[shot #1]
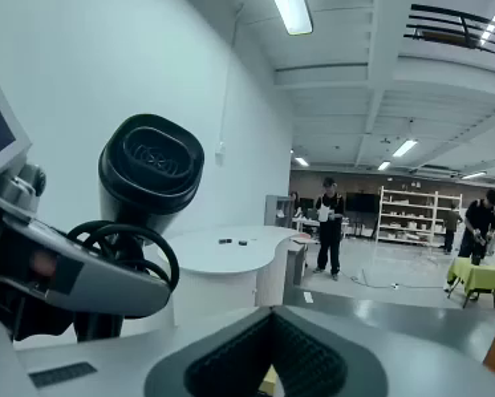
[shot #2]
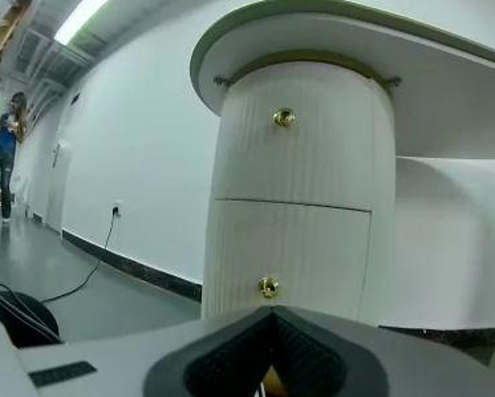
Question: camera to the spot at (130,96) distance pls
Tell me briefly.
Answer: Estimated at 5 ft.

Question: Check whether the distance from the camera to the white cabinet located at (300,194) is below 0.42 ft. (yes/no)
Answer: no

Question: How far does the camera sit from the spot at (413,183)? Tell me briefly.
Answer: Roughly 2 ft.

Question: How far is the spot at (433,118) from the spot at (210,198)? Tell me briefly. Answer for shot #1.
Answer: Just about 13 ft.

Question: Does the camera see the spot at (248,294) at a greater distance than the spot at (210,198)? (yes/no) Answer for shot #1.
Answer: no

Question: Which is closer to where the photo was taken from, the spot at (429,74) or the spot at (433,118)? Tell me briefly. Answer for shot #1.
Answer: The spot at (429,74) is closer.

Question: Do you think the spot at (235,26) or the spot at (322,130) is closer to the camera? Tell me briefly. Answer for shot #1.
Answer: The spot at (235,26), it seems.

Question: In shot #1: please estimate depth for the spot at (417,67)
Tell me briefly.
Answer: I'd estimate 5 ft.

